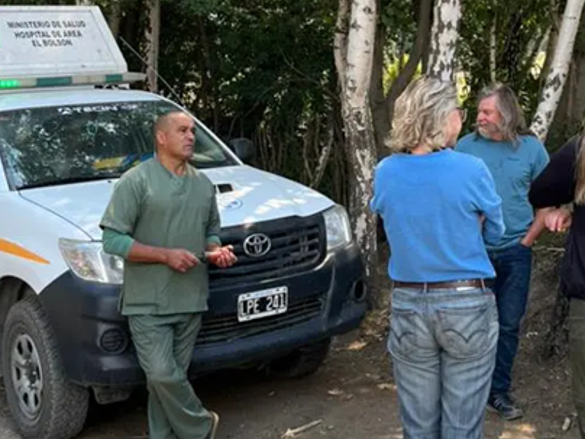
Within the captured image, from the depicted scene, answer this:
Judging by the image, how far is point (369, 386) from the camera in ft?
20.9

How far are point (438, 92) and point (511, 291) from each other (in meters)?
2.12

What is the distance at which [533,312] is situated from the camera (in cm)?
712

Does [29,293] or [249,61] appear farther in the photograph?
[249,61]

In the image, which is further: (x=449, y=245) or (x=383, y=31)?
(x=383, y=31)

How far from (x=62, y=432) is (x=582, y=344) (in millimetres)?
3067

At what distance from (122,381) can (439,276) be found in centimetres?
208

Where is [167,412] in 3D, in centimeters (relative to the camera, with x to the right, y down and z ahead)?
(-61, 94, 499)

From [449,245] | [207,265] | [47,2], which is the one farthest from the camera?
[47,2]

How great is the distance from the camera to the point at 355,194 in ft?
25.2

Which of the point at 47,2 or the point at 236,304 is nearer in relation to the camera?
the point at 236,304

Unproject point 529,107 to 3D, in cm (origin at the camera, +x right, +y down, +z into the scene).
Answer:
(252, -119, 1080)

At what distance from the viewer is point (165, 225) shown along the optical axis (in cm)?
485

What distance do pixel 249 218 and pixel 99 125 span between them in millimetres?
1461

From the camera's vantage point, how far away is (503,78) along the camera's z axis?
11.5 m

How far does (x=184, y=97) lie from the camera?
12.7 meters

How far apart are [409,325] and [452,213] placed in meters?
0.44

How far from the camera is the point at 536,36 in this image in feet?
38.4

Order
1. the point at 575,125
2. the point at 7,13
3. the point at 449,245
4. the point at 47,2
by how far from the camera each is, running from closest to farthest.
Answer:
the point at 449,245
the point at 7,13
the point at 575,125
the point at 47,2

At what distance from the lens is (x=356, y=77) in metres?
7.30

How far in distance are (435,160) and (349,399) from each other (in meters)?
2.88

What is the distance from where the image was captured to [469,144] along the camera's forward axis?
5.47 meters

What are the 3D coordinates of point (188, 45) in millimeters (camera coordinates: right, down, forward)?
(-1254, -2111, 12579)
